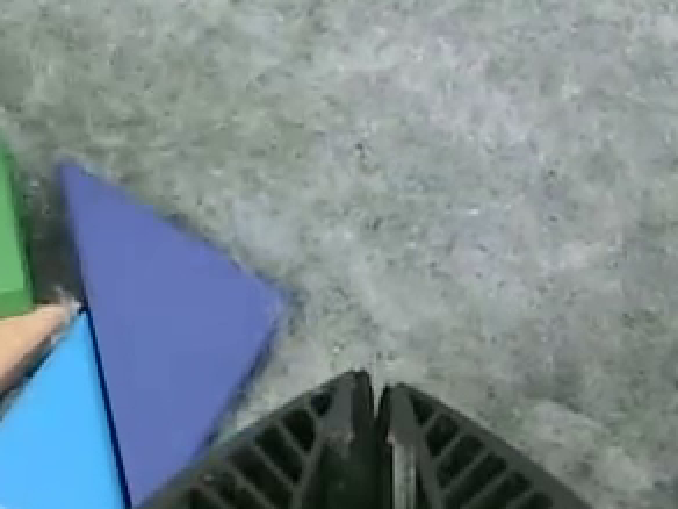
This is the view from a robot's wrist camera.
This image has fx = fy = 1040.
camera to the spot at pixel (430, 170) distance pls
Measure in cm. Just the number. 20.7
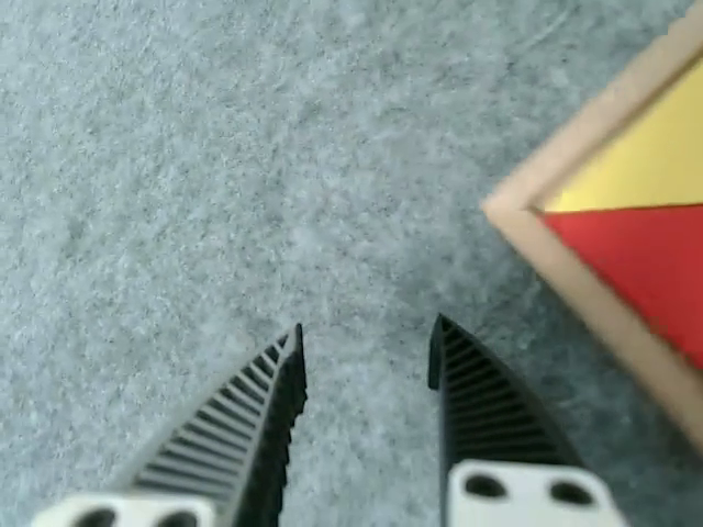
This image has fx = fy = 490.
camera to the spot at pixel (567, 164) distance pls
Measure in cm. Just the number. 14.4
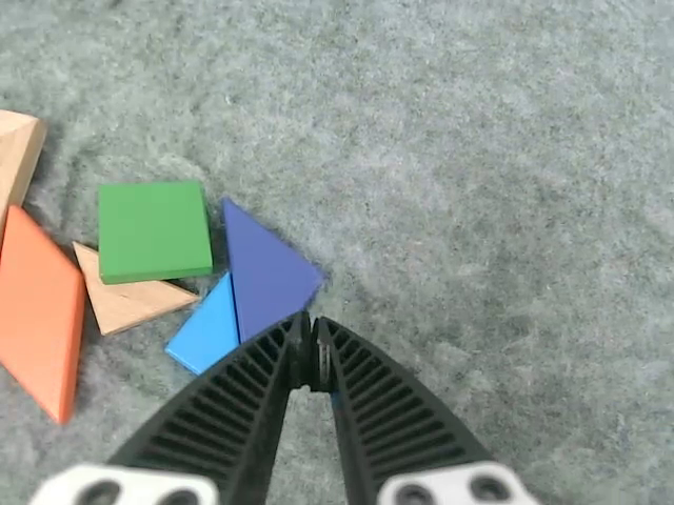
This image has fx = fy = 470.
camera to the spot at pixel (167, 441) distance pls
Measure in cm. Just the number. 8.5
